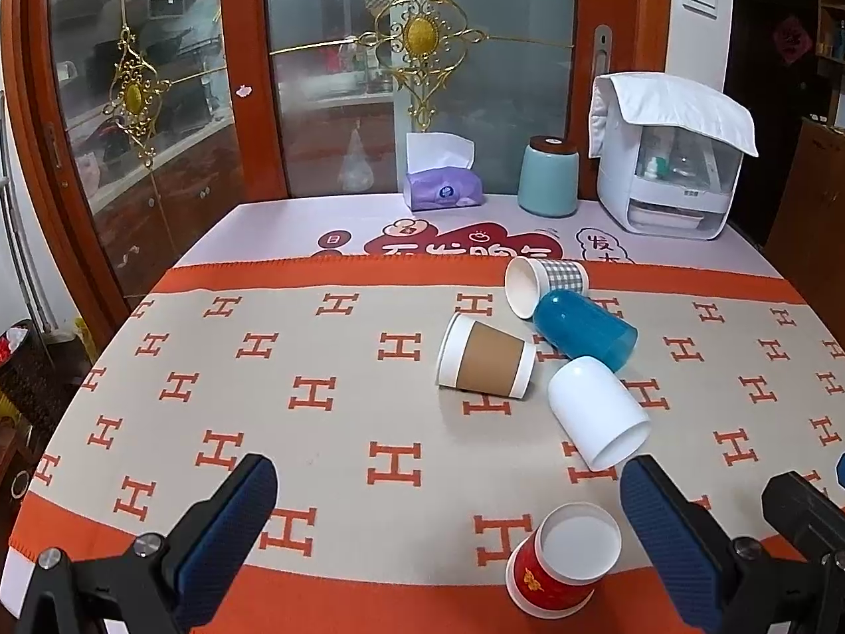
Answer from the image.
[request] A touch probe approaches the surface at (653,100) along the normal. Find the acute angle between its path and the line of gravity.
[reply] 50 degrees
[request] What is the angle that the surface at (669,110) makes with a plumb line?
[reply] 40 degrees
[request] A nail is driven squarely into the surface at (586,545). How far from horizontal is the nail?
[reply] 88 degrees
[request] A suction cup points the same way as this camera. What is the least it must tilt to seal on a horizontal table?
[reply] 51 degrees
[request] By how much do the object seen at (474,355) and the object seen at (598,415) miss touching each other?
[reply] 2 centimetres
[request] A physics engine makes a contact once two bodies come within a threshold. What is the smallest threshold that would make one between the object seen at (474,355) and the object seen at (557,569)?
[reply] 14 centimetres
